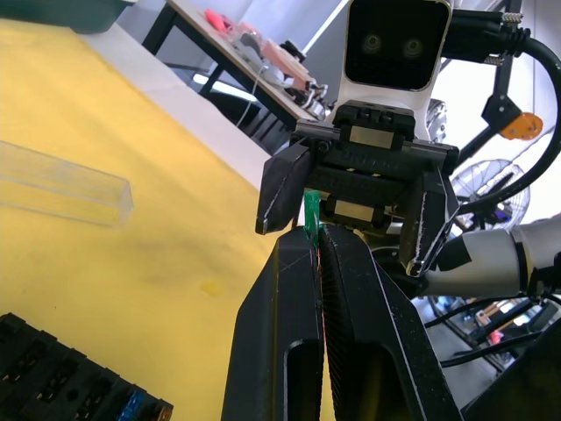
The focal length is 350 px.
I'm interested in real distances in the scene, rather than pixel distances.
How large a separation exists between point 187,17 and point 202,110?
0.787 m

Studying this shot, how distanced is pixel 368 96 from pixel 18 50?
1.205 ft

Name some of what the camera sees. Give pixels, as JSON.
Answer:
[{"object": "clear cover", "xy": [61, 194]}]

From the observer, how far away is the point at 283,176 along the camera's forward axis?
124 millimetres

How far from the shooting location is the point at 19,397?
0.131 m

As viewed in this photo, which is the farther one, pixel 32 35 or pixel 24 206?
pixel 32 35

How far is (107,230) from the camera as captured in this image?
0.254 meters

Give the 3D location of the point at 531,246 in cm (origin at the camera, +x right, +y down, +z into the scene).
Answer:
(23.4, 3.4, 31.7)

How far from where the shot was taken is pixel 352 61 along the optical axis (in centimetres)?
15.5

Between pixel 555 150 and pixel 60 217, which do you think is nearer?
pixel 555 150

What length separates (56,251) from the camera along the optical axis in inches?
8.49

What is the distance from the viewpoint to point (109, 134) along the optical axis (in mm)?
343

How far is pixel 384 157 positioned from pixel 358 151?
0.038 feet

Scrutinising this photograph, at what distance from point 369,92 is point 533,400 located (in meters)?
0.252

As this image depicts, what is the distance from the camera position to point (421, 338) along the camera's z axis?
0.199 ft

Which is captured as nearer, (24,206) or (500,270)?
(24,206)

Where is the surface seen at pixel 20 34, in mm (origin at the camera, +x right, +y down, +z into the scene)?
(-280, -189, 363)

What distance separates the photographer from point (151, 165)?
35.7 cm
